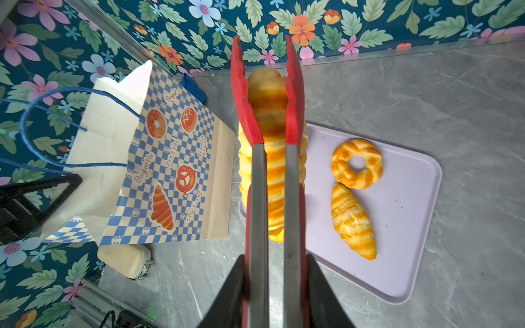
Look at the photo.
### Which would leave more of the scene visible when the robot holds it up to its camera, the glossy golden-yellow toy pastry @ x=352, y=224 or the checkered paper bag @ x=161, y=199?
The glossy golden-yellow toy pastry

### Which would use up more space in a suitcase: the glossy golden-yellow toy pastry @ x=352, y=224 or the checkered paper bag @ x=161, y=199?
The checkered paper bag

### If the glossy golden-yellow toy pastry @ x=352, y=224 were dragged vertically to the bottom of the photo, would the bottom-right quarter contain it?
Yes

